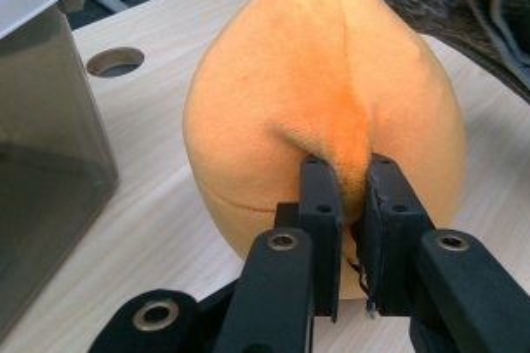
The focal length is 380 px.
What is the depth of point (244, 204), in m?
0.113
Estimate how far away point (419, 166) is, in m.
0.122
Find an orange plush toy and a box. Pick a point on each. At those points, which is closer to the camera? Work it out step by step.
Orange plush toy: pixel (327, 87), depth ≈ 10.6 cm
Box: pixel (4, 105), depth ≈ 14.9 cm
Compare the depths: 10.6 < 14.9
Closer to the camera: orange plush toy
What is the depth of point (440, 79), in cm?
13.0
